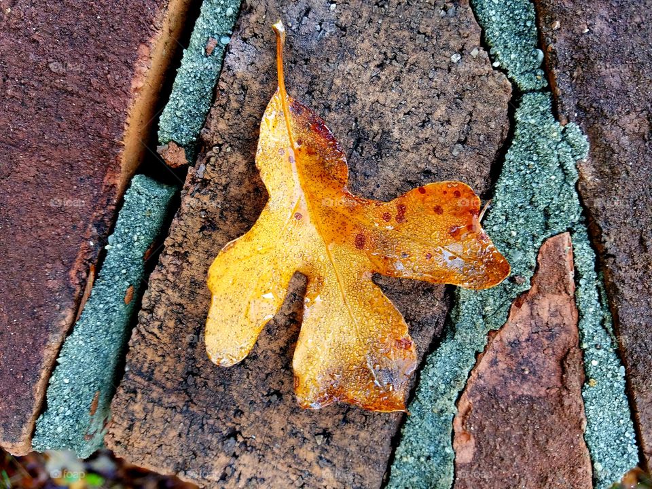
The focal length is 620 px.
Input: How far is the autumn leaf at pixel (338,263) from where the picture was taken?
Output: 13.4 centimetres.
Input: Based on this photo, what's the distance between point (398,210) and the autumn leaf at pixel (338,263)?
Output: 1.7 centimetres.
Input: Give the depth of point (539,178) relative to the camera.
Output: 13.8 centimetres.
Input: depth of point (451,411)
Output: 14.3 centimetres.
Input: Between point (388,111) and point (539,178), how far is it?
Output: 3.7 centimetres.
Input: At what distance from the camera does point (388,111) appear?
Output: 14.0 centimetres.
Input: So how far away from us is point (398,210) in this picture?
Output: 13.0 centimetres.
